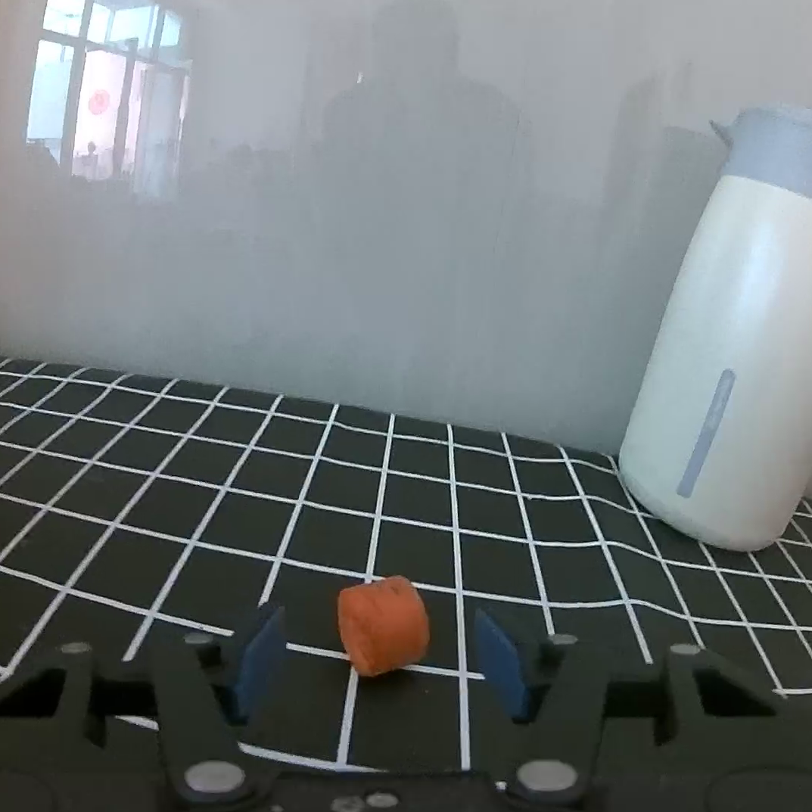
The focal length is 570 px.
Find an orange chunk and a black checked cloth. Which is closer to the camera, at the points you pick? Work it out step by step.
Orange chunk: pixel (383, 625), depth ≈ 17.5 cm
Black checked cloth: pixel (472, 499), depth ≈ 30.3 cm
Depths: 17.5 < 30.3
Closer to the camera: orange chunk
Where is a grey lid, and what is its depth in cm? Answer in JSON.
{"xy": [800, 157], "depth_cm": 19.9}
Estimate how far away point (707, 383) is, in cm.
26.6
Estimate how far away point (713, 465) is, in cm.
27.4
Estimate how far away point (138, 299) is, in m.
0.39
